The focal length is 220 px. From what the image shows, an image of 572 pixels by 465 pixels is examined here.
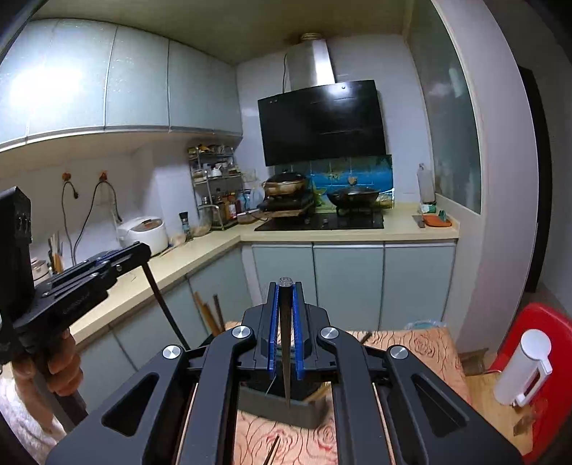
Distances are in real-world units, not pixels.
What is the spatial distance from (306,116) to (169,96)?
2.937 feet

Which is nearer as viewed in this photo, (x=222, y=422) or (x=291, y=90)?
(x=222, y=422)

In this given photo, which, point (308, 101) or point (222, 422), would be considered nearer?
point (222, 422)

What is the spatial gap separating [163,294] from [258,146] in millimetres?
1327

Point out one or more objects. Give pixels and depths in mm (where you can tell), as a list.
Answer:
- beige kitchen counter (186, 262): 938 mm
- red chair (551, 324)
- white jug (526, 371)
- rose-patterned cloth (414, 346)
- rice cooker (144, 233): 993 mm

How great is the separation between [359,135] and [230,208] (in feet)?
3.38

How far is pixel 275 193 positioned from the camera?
134.4 centimetres

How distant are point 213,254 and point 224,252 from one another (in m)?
0.11

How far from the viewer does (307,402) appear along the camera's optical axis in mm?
256

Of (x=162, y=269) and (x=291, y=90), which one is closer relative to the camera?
(x=162, y=269)

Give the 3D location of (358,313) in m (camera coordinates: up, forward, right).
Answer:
(-0.456, 1.161, 0.413)

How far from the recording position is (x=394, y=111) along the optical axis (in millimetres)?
1241

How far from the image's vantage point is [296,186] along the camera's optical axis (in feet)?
4.33

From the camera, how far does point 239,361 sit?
66mm

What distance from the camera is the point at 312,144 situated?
141.7cm

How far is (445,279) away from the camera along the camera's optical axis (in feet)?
3.00

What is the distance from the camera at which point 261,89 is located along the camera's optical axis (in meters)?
1.52

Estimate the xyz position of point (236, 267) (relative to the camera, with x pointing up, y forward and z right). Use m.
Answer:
(-0.204, 1.285, -0.295)
